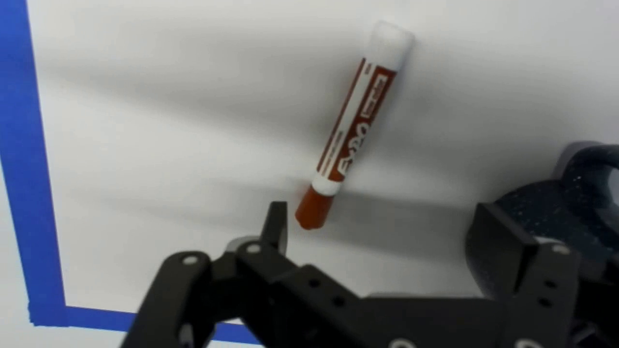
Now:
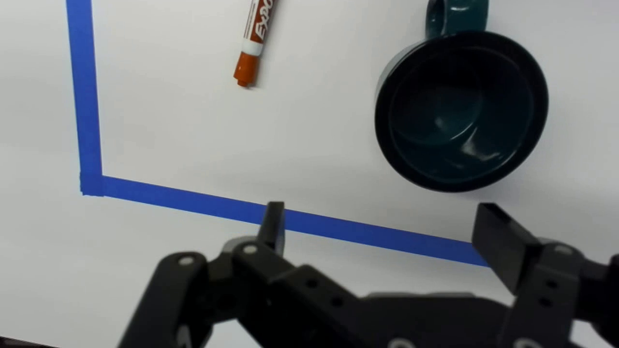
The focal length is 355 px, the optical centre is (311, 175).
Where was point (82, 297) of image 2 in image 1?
out of view
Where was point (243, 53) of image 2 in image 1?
[311, 190]
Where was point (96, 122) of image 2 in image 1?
[55, 248]
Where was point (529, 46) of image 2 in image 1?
out of view
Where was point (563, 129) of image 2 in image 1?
out of view
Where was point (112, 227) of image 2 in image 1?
out of view
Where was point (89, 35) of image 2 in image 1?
[39, 136]
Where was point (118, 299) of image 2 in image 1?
out of view
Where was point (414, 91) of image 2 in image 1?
hidden
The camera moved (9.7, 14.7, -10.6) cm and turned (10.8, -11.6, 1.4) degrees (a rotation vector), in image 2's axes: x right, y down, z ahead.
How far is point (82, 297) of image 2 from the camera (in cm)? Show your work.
Match in image 1: out of view, so can't triangulate
Depth ≈ 43.6 cm
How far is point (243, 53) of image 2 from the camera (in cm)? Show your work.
Match in image 1: (311, 190)
Lens distortion: small
Corrected for the turn = (311, 190) rotated by (-10.8, 11.6, -1.4) degrees = (386, 259)
Disparity in y = 259 - 53 = 206 px
Pixels from centre = 259 - 175 = 84 px
Depth = (focal length * move down - pixels from centre * move ahead) / disparity = (355 * 14.7 - 84 * (-10.6)) / 206 = (5218.5 - (-890.4)) / 206 = 6108.9 / 206 = 29.7 cm
